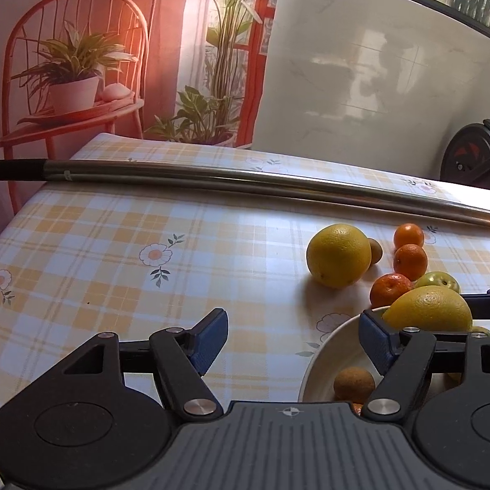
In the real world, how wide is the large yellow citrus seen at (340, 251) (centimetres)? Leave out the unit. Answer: 5.8
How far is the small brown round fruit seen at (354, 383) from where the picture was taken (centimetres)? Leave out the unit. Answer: 17.9
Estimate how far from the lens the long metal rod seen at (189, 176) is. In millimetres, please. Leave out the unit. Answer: 352
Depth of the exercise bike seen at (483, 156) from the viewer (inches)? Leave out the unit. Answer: 45.1
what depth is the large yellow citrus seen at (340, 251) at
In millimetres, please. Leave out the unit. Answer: 253
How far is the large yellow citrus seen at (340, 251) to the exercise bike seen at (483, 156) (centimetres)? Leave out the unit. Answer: 125.9
